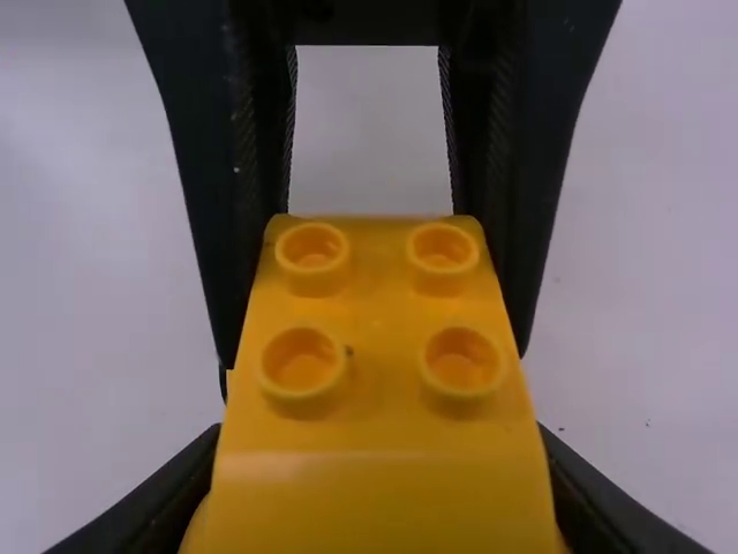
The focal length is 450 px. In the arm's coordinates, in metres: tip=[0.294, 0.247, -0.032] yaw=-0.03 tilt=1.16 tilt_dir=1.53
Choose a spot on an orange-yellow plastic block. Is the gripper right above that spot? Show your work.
Orange-yellow plastic block: at (381, 432)
Going straight down, the gripper lands at: (373, 448)
Error right in the image ≈ -0.001 m
Error up in the image ≈ -0.014 m (as if seen from straight overhead; perspective puts the point's pixel above the landing spot)
Image right, in the arm's axes = (cos(yaw), sin(yaw)) = (cos(-0.03), sin(-0.03)) = (1.000, -0.030)
Image up, in the arm's axes = (-sin(yaw), cos(yaw)) = (0.030, 1.000)
Move = error right · image right + error up · image up = -0.001 · (1.000, -0.030) + (-0.014) · (0.030, 1.000) = (-0.001, -0.014) m
Goal = tip + move = (0.294, 0.247) + (-0.001, -0.014) = (0.293, 0.233) m
Length of the move = √((-0.001)² + (-0.014)²) = 0.014 m
Lined up (within 0.02 m)? 0.014 < 0.02, so yes
